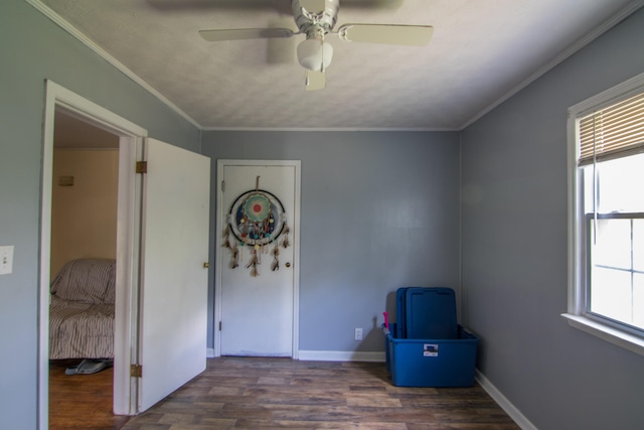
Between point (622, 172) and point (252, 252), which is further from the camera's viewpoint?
point (252, 252)

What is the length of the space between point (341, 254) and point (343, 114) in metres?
1.35

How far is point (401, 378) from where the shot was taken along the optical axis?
234 centimetres

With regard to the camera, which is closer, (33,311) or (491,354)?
(33,311)

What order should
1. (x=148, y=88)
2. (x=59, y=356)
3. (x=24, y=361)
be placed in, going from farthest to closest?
(x=59, y=356), (x=148, y=88), (x=24, y=361)

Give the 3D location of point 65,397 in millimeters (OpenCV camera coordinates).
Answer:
(-1981, 1409, 2152)

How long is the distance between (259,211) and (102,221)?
88.7 inches

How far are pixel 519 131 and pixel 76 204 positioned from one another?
4805mm

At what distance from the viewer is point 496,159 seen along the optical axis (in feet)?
7.29

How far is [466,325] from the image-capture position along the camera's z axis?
268 cm

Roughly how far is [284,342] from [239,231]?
4.03 ft

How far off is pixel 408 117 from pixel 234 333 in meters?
2.71

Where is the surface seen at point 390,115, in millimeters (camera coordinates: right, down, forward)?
(619, -894, 2498)

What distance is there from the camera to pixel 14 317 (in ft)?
3.93

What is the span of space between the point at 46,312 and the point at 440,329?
9.17ft

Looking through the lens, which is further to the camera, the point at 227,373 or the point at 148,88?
the point at 227,373

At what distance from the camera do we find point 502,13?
4.14 ft

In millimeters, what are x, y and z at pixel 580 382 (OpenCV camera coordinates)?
(1349, 873, 1454)

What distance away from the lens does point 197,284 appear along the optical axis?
96.2 inches

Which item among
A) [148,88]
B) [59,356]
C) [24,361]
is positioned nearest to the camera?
[24,361]

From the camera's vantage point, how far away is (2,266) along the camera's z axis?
1147 mm

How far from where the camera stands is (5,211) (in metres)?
1.16

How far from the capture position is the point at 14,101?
1175mm
